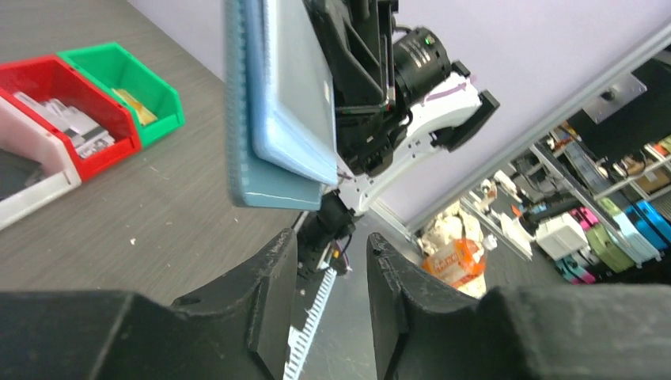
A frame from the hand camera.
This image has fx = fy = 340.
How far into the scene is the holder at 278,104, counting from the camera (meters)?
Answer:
That's 0.080 m.
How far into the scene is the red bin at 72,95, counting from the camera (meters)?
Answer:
That's 0.550 m.
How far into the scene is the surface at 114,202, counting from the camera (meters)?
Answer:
That's 0.526 m.
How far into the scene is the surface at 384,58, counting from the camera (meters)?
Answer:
That's 0.214 m.
